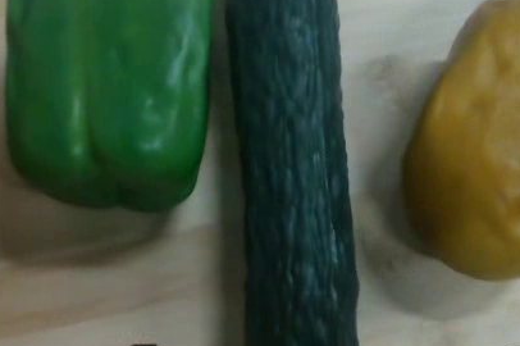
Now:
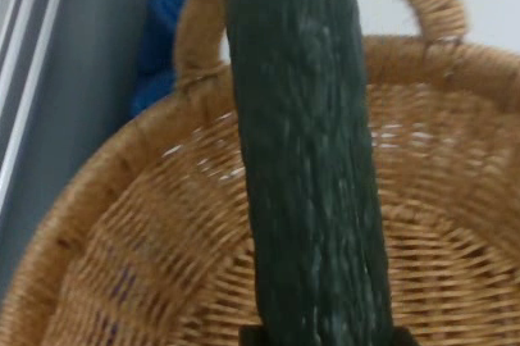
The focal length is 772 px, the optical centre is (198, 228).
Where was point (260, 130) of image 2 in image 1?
moved
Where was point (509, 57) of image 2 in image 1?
out of view
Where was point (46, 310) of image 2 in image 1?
out of view
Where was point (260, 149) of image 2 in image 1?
moved
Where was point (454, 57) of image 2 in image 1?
out of view
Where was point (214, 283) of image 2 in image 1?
out of view
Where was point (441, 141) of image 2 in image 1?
out of view
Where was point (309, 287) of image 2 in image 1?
moved
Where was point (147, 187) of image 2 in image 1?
out of view
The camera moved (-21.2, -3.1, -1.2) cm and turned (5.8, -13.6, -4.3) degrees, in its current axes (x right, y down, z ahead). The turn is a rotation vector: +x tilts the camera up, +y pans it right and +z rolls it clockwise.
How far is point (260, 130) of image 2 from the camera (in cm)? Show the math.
Same point in image 1: it moved, so can't triangulate
Estimated depth ≈ 16.0 cm
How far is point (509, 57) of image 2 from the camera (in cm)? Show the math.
Same point in image 1: out of view, so can't triangulate
Estimated depth ≈ 29.1 cm
